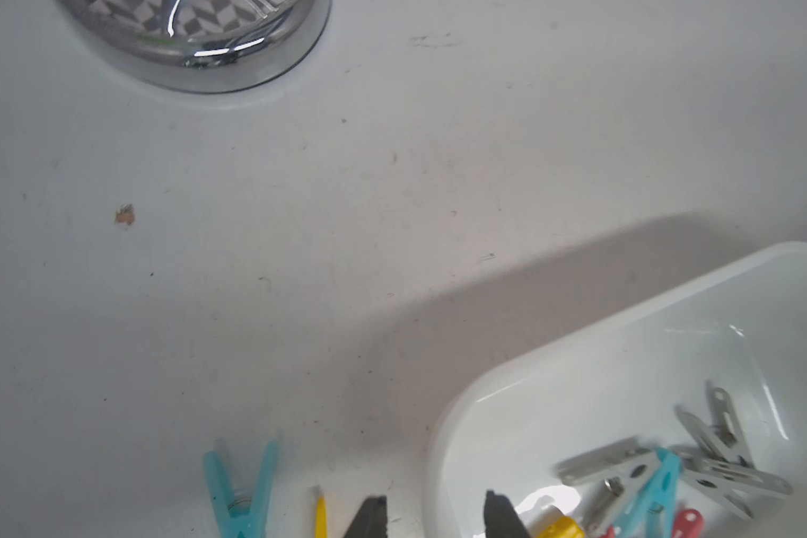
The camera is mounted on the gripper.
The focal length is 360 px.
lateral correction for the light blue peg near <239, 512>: left by 79 millimeters
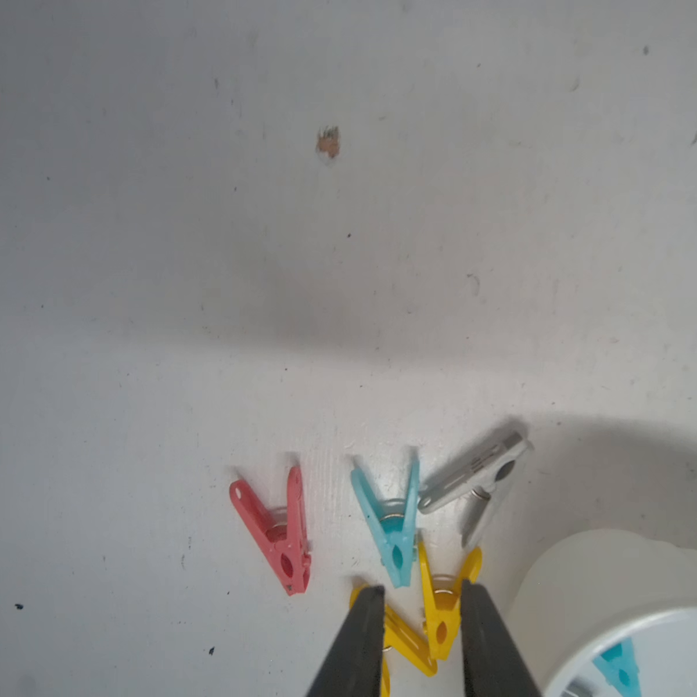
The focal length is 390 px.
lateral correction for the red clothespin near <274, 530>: left by 56 millimeters
